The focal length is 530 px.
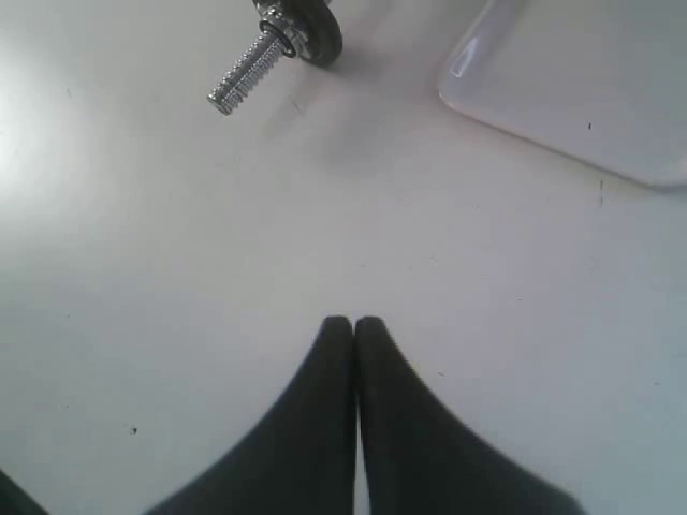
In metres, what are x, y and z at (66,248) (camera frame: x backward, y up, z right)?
(-0.476, -0.014, -0.247)

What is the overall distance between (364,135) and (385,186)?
2.13 inches

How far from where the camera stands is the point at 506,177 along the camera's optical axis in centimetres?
38.7

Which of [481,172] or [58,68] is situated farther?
[58,68]

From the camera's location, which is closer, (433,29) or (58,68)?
(433,29)

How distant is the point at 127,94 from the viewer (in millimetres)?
545

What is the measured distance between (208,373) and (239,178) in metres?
0.165

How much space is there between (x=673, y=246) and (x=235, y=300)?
0.985 feet

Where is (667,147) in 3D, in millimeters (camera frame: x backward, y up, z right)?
(-365, 58, 222)

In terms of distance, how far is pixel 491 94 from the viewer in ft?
1.386

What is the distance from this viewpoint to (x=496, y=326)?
342 mm

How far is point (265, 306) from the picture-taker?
395mm

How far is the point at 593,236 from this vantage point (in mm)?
351

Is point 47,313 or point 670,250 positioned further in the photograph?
point 47,313

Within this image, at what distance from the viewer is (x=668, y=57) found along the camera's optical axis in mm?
395

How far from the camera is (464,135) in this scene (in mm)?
413

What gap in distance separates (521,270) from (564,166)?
0.281 ft

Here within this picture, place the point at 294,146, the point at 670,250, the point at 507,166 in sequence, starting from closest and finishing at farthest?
the point at 670,250 < the point at 507,166 < the point at 294,146

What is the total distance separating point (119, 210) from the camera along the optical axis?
47.7 cm

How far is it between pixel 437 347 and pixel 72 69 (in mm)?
503

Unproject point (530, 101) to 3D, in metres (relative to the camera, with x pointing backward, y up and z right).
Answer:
(-0.410, 0.101, 0.145)

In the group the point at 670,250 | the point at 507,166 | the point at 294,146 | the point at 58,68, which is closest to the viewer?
the point at 670,250

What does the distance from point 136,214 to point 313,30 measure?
22.0 cm
